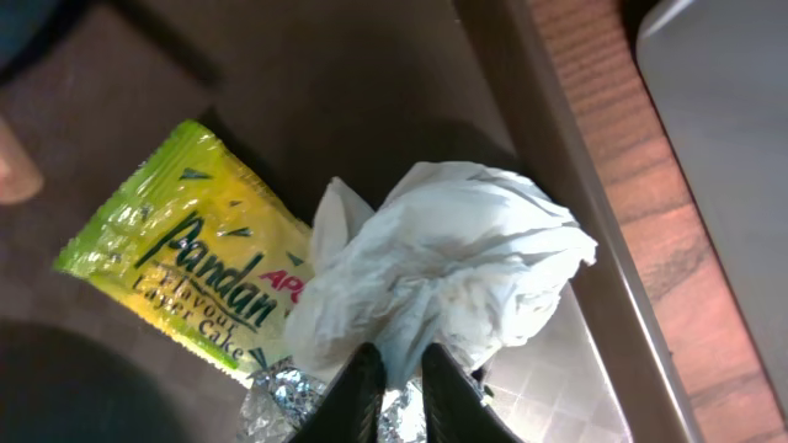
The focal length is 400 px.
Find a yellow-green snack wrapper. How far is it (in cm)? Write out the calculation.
Location: (190, 246)
Endpoints: (154, 325), (272, 193)
Size in pixels = sqrt((272 - 154)^2 + (325 - 193)^2) = 177 px
True size ≈ 5.3 cm
Distance from the camera = focal length * true size / size in pixels = 400 * 5.3 / 177 = 12.0 cm
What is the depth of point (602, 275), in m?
0.119
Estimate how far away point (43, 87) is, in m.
0.126
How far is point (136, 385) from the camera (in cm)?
13.2
